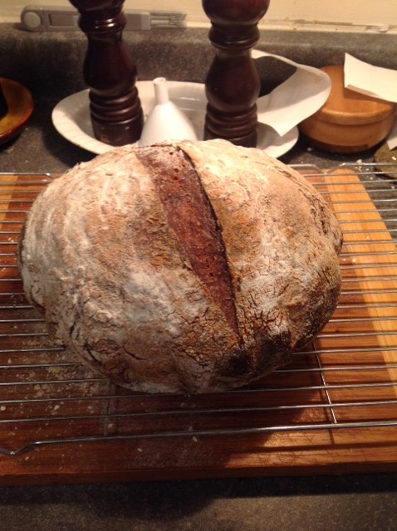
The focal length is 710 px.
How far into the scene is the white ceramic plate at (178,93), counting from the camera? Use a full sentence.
From the viewpoint of this photo, the white ceramic plate at (178,93) is 817 millimetres away.
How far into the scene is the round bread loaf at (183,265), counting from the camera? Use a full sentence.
From the viewpoint of this photo, the round bread loaf at (183,265) is 515 millimetres away.
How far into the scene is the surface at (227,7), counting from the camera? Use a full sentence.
From the viewpoint of this photo, the surface at (227,7) is 632 millimetres away.
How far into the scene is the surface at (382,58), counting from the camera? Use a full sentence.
From the viewpoint of this photo, the surface at (382,58) is 818 millimetres away.
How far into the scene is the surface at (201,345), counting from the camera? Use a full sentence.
From the viewpoint of this photo, the surface at (201,345) is 512 millimetres away.
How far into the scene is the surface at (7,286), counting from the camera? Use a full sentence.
From the viewpoint of this photo, the surface at (7,286) is 644 millimetres away.
